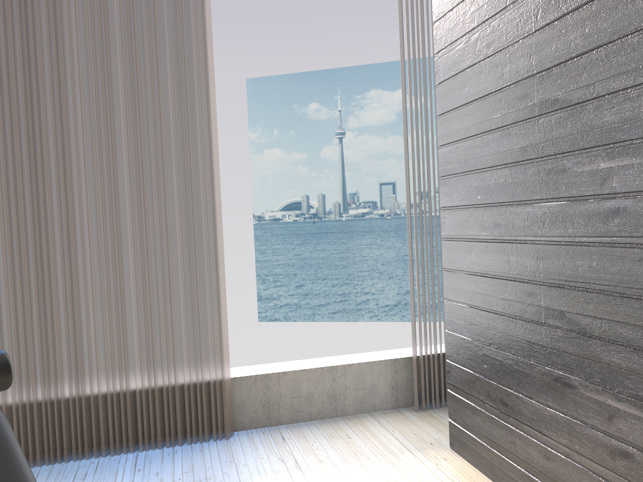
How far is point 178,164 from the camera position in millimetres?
2479

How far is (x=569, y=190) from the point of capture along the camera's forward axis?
1564 mm

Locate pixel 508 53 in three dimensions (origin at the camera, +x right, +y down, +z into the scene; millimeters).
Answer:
(605, -609, 1803)

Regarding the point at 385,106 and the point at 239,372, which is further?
the point at 385,106

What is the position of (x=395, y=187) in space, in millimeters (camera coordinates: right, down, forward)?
(4166, -3031, 31440)

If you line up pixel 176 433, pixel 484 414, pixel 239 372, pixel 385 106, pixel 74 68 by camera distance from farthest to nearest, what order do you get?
pixel 385 106 → pixel 239 372 → pixel 176 433 → pixel 74 68 → pixel 484 414

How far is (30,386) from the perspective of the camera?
2.35m

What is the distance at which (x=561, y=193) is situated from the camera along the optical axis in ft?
5.24

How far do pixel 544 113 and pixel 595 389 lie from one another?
80 cm

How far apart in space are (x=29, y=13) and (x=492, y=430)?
2.47 m

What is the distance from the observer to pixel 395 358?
9.37 feet

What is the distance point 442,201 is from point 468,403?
2.67ft

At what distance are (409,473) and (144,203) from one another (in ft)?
5.14

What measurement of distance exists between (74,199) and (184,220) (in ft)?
1.53

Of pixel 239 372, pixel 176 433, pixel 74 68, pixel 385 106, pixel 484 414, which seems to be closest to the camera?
pixel 484 414

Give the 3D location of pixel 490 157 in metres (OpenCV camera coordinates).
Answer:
(0.59, -0.29, 1.93)

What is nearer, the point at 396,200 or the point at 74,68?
the point at 74,68

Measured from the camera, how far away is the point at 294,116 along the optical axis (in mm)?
32776

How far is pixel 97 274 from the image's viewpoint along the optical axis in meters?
2.41

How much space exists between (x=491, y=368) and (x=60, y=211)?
185 cm

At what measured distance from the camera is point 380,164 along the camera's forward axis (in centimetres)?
3162

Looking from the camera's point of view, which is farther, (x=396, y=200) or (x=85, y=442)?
(x=396, y=200)

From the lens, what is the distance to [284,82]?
32.8 meters
